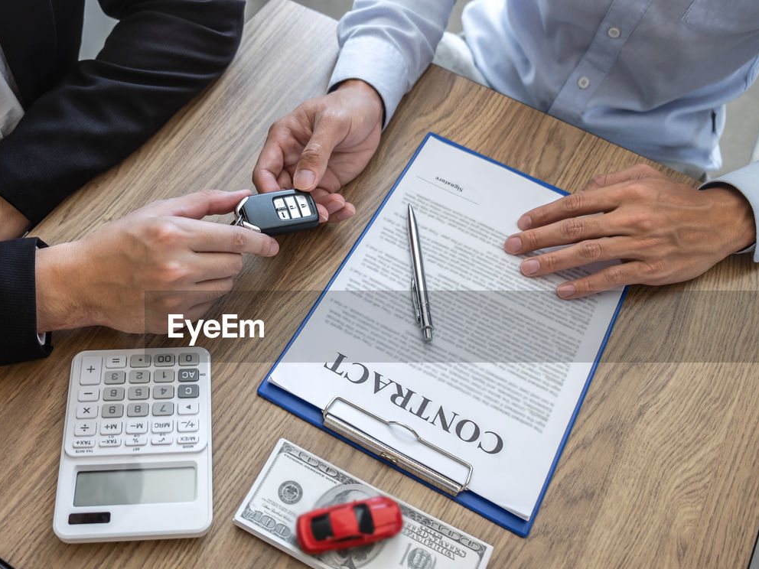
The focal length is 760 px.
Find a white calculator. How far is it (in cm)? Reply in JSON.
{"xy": [136, 447], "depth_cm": 51.8}
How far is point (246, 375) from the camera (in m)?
0.560
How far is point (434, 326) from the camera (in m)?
0.578
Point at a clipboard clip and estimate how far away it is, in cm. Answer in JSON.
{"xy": [390, 450], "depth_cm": 52.7}
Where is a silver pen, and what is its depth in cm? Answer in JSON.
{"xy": [418, 278], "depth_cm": 58.8}
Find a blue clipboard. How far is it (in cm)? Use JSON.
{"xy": [466, 494], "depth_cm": 52.5}
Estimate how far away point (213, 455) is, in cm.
52.8
